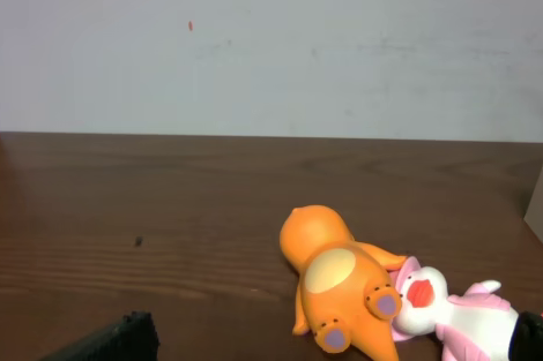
Relative to the gripper, the orange toy near <349, 301> is on the right.
To reach the white duck toy near <471, 320>, the hand has to go right.
For the fingertips to be even with the orange toy near <349, 301>, the arm must advance 0.12 m.
Along the gripper's pointing direction, the white duck toy near <471, 320> lies ahead of the fingertips by 0.12 m.
